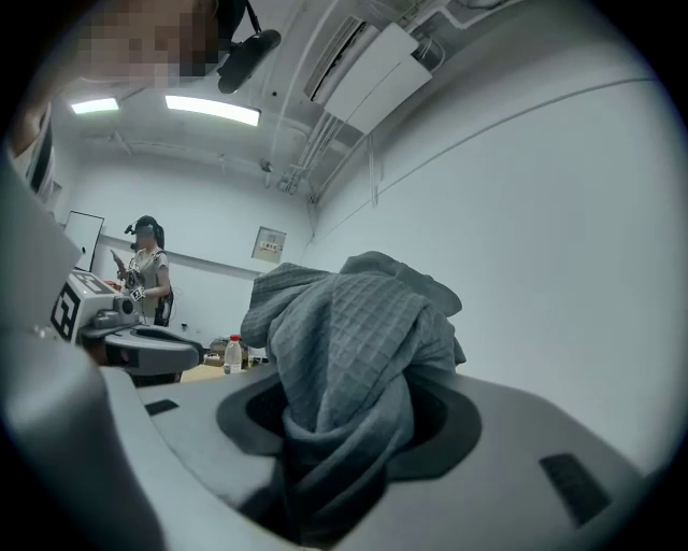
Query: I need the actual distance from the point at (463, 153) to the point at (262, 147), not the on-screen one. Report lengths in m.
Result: ~2.75 meters
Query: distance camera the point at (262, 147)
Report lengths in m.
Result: ~2.00 meters
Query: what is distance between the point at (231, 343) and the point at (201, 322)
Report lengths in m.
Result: ~2.46 meters
